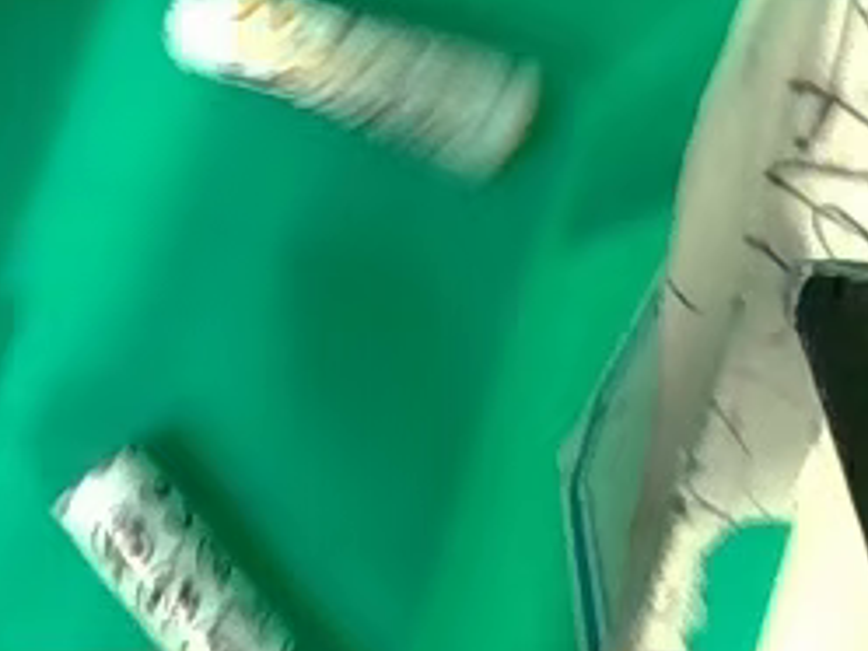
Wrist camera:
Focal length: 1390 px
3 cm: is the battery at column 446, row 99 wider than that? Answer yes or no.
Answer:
No
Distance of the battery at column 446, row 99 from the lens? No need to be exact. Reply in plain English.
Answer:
In this image, the depth of the battery at column 446, row 99 is roughly 20 cm.
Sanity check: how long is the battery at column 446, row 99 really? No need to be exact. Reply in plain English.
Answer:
Tip to tip, the battery at column 446, row 99 measures about 5 cm.
